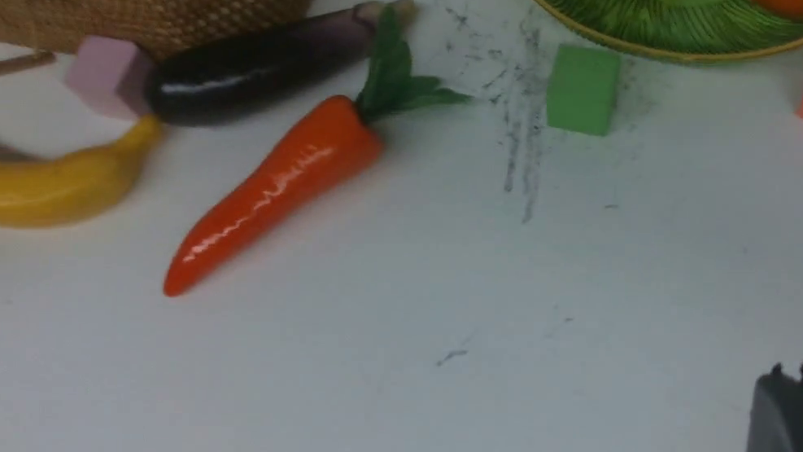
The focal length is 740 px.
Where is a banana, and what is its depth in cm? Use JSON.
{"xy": [48, 193], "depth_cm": 41.8}
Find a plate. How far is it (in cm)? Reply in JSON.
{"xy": [655, 3], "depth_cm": 46.4}
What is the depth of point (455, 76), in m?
0.457
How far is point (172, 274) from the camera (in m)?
0.404
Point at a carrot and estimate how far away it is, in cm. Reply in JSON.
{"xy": [329, 148], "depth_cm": 39.8}
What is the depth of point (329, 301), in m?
0.404
